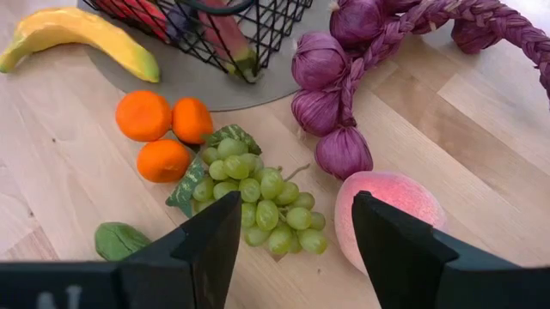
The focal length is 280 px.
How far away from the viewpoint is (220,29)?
263 mm

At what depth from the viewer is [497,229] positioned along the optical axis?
24.0 cm

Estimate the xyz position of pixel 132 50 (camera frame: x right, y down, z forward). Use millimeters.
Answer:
(-149, -109, 289)

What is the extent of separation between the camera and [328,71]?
225 mm

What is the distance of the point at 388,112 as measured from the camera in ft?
0.931

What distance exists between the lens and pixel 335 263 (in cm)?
23.5

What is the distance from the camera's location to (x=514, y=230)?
239mm

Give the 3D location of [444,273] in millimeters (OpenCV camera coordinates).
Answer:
(35, 25, 57)

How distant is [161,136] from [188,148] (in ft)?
0.090

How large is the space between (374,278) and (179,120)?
0.209 metres

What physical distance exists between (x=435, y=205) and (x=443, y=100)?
0.493 feet

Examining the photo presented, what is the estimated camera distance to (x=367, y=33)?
23.5 cm

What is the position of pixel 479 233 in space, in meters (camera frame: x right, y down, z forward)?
(0.176, 0.068, 0.239)

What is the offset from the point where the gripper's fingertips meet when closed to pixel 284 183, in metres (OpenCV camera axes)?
(-0.004, 0.004, 0.112)

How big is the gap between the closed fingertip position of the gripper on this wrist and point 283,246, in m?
0.112

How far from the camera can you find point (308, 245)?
0.207 m

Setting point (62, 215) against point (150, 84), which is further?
point (150, 84)

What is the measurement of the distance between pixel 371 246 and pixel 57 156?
317mm

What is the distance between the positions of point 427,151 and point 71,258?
13.41 inches

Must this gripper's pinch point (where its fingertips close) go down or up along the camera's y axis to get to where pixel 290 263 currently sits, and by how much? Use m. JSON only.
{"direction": "down", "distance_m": 0.075}

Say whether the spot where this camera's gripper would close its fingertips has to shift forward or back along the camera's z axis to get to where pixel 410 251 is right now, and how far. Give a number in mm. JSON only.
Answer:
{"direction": "back", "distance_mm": 40}

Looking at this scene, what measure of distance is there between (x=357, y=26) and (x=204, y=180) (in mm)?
179

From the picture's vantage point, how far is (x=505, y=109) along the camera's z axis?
28.0cm

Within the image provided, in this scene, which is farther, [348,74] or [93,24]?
[93,24]

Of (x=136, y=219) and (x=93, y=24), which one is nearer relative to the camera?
(x=136, y=219)
